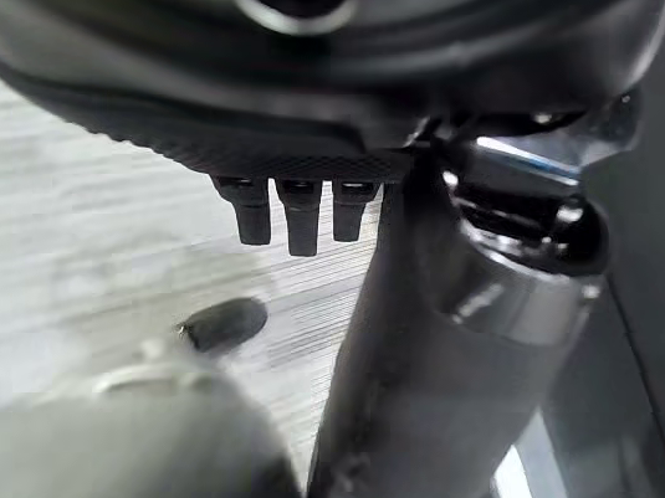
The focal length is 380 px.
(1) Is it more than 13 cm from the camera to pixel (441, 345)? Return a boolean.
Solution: False
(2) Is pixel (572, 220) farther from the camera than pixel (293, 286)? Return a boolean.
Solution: False
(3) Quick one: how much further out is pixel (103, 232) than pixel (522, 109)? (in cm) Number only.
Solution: 50.9
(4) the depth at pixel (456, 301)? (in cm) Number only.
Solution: 7.1
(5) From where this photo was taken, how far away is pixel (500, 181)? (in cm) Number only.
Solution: 7.1
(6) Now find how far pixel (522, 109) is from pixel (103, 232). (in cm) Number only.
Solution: 62.6
